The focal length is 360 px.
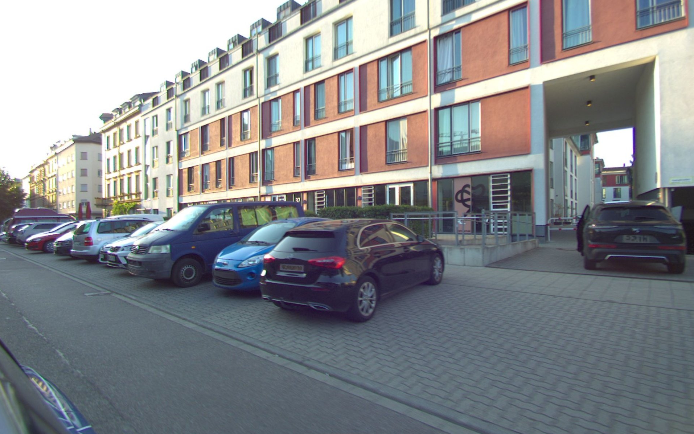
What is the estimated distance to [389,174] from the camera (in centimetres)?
1992

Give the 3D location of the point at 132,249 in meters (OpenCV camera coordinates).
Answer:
(-5.07, 0.74, 8.50)

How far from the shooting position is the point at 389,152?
20086 mm

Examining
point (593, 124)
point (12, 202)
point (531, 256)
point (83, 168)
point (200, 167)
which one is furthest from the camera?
point (83, 168)

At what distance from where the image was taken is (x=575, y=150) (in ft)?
137

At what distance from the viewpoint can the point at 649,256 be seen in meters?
7.64

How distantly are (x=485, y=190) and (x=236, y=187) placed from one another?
20.6 m

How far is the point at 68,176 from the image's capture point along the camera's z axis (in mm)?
68808

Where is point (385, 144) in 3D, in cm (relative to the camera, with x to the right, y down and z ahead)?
(215, -391, 2017)

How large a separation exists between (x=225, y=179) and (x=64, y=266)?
62.4 ft

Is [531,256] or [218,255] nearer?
[218,255]

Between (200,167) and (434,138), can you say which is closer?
(434,138)

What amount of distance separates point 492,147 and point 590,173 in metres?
37.1

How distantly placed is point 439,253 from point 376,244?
2.37 m

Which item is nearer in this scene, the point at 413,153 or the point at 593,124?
the point at 413,153

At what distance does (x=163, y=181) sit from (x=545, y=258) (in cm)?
3919

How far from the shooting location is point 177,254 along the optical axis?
8007 millimetres

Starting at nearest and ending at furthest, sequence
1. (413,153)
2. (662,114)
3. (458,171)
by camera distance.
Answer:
(662,114) → (458,171) → (413,153)

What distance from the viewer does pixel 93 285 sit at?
8.95m

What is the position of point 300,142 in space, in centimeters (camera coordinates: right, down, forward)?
(-319, -494, 2475)

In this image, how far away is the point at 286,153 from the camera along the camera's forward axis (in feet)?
84.6

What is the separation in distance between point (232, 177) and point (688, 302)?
98.6ft

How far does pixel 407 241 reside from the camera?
6410 mm
